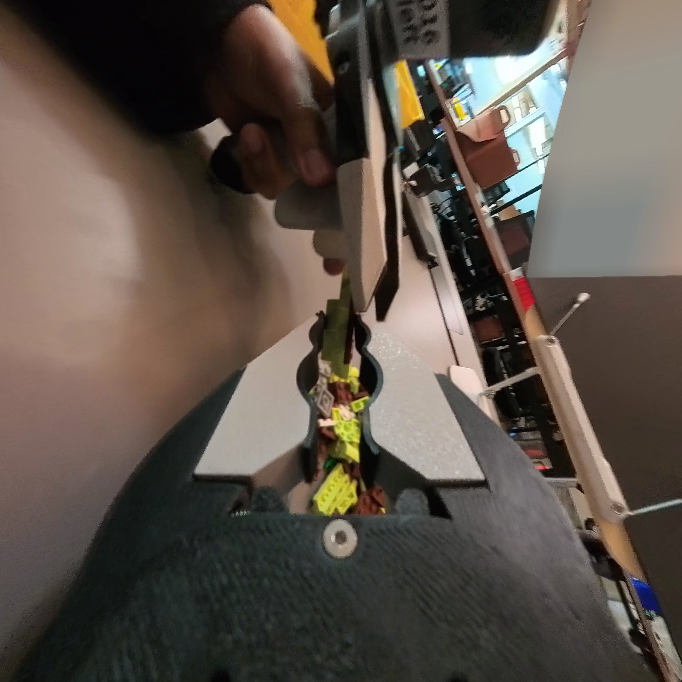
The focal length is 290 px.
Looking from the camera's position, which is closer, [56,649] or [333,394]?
[56,649]

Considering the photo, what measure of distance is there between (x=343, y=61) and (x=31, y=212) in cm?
14.4

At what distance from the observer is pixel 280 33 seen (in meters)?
0.142

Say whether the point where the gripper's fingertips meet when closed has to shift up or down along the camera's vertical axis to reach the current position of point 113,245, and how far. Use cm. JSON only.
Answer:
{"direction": "up", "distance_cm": 3.2}

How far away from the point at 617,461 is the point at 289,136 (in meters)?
0.445

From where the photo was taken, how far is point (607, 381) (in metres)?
0.349

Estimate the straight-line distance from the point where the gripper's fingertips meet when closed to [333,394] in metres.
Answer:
0.088

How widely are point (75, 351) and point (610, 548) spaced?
18.95 inches

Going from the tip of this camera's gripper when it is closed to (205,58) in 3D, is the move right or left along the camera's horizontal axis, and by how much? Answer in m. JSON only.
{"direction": "left", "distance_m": 0.073}

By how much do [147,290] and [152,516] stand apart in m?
0.122

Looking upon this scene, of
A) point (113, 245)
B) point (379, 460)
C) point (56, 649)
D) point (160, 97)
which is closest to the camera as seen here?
point (56, 649)

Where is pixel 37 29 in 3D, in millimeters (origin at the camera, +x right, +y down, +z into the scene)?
(-150, -154, 142)

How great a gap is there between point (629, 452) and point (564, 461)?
1583mm

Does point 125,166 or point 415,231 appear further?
point 415,231

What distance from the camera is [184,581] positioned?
0.045 m

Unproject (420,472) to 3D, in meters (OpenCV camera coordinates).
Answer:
(0.018, 0.030, 0.064)

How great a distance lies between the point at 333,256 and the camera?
194 millimetres

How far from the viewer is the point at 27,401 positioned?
0.331ft

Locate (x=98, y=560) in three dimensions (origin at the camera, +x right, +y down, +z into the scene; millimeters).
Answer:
(-43, 38, 50)

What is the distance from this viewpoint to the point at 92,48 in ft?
0.489

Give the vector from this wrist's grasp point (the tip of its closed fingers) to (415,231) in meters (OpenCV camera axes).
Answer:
(0.136, -0.184, 0.366)

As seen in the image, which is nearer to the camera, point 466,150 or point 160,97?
point 160,97

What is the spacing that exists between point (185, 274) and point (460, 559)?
0.174 m

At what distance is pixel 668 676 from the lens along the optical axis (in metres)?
1.331

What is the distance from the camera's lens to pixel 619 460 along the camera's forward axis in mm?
319

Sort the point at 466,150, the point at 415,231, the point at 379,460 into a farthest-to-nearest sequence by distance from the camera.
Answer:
the point at 466,150, the point at 415,231, the point at 379,460

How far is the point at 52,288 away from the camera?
0.380 ft
